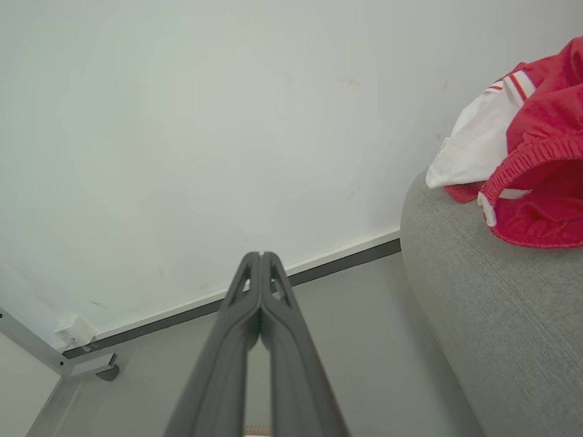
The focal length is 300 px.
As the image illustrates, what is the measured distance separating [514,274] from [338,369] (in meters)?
0.434

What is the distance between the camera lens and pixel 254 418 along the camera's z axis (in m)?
0.549

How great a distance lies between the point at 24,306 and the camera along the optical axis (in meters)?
0.852

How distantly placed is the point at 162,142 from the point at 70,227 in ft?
1.200

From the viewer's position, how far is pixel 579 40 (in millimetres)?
240

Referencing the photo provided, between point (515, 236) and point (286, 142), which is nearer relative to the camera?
point (515, 236)

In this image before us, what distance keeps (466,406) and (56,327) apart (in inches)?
45.29

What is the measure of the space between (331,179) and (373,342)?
1.172 ft

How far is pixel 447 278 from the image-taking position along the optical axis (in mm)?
319

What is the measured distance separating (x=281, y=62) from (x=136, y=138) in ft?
1.102

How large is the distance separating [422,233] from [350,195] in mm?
335

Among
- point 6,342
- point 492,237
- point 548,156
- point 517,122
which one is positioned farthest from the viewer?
point 6,342

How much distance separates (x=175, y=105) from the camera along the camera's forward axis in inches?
23.25

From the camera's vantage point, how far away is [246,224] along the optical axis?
73.2 centimetres

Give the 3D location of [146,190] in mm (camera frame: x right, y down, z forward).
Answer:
(-342, -67, 676)

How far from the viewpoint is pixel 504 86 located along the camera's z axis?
29.6 cm

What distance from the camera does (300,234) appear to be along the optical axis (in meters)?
0.750

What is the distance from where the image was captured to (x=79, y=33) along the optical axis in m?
0.521

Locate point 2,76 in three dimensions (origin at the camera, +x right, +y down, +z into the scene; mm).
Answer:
(-579, -291, 544)

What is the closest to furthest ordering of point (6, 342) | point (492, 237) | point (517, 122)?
point (517, 122)
point (492, 237)
point (6, 342)

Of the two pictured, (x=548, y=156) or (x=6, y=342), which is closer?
(x=548, y=156)

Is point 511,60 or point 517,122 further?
point 511,60

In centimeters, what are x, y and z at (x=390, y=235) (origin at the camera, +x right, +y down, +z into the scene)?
(24.1, 4.4, 75.0)
